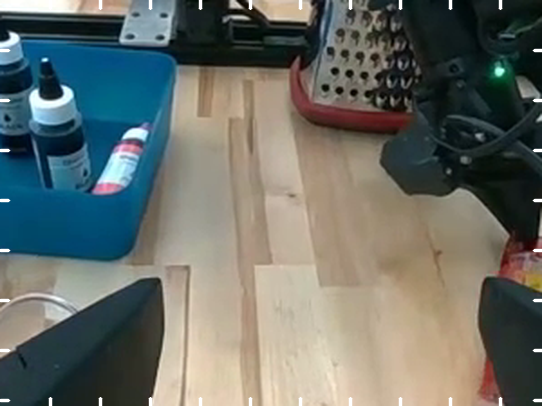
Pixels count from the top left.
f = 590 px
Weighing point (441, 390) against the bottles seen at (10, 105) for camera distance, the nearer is point (441, 390).
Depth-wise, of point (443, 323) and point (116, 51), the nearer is point (443, 323).
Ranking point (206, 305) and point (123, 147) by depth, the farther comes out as point (123, 147).
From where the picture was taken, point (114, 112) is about 20.3 in away.
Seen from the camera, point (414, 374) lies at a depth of 13.8 in.
